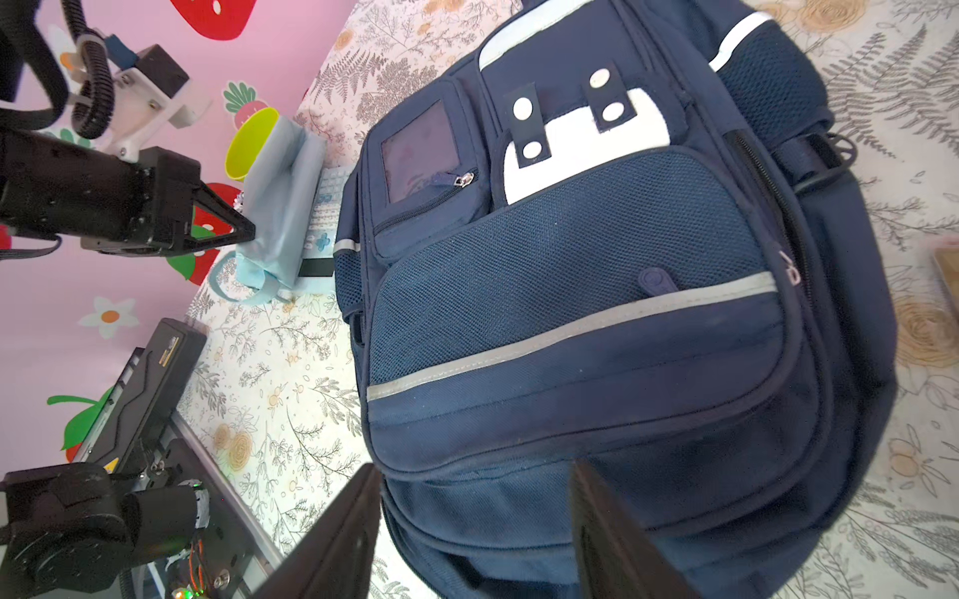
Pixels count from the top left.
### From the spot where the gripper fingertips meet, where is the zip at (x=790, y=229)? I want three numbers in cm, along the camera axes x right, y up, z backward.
[16.8, 8.1, -8.2]

